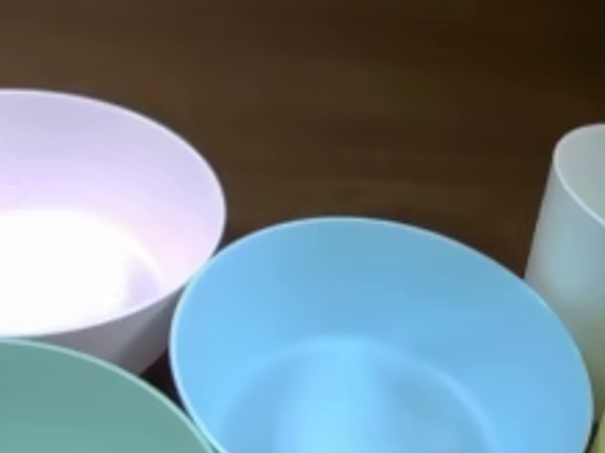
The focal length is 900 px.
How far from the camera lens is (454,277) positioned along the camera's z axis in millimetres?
296

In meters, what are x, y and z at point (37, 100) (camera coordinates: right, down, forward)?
(-0.089, -0.042, 0.325)

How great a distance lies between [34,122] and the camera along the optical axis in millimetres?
326

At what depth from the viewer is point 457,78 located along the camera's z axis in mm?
503

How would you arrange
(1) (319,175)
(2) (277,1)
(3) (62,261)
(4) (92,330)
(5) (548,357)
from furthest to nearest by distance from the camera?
(2) (277,1), (1) (319,175), (3) (62,261), (5) (548,357), (4) (92,330)

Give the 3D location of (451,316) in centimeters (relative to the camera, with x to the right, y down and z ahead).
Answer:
(5.1, 3.1, 30.0)

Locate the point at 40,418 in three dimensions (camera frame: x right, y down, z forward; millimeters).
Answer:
(-67, 50, 238)

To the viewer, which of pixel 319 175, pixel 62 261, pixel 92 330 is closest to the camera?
pixel 92 330

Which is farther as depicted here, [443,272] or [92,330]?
[443,272]

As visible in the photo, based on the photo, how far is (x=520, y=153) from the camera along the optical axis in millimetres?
448

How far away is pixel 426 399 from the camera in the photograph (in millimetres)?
299

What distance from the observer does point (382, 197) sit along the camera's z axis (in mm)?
398

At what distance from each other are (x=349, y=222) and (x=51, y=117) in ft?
0.370

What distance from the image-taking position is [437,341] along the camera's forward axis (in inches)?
11.98

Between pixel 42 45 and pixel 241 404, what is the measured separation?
0.797 ft

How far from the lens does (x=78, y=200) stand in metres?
0.333

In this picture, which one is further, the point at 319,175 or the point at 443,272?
the point at 319,175

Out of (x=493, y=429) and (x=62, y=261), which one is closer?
(x=493, y=429)

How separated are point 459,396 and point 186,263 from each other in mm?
101

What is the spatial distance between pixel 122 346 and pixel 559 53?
388 millimetres

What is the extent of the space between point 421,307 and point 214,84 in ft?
0.635

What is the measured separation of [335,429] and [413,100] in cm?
23.5

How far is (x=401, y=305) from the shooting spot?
1.001ft
